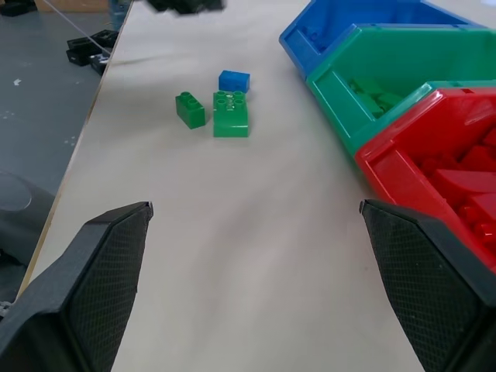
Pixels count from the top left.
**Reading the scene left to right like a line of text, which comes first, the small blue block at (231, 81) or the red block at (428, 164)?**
The small blue block.

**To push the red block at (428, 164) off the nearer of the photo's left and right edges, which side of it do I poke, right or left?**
Left.

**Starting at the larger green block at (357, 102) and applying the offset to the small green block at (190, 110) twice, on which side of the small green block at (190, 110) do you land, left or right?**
Left.

